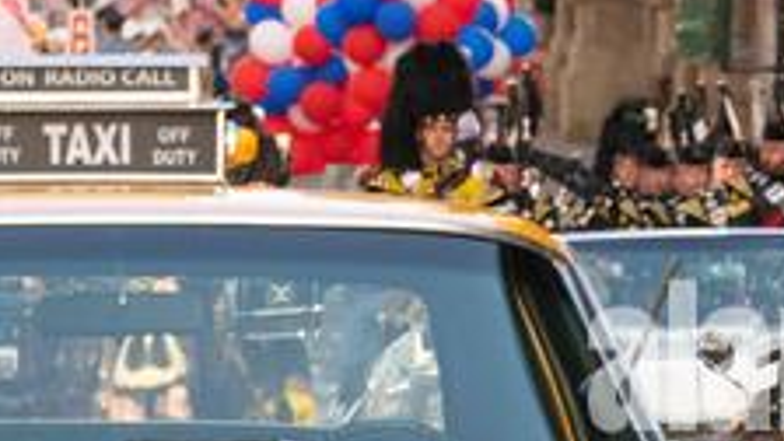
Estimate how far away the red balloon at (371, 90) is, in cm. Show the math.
Endpoints: (373, 65), (372, 117)
Actual span ≈ 30.6 cm
Span in pixels = √((373 - 372)² + (117 - 65)²) = 52 px
Focal length ≈ 5920 px
Depth = focal length · actual span / span in pixels = 5920 · 30.6 / 52 = 3483.7 cm
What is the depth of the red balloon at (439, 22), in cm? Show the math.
Endpoints: (416, 22), (462, 22)
Actual span ≈ 27.3 cm
Span in pixels = 462 - 416 = 46 px
Depth = focal length · actual span / span in pixels = 5920 · 27.3 / 46 = 3513.4 cm
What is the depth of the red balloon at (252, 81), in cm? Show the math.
Endpoints: (249, 54), (250, 103)
Actual span ≈ 29.9 cm
Span in pixels = √((250 - 249)² + (103 - 54)²) = 49 px
Depth = focal length · actual span / span in pixels = 5920 · 29.9 / 49 = 3612.4 cm
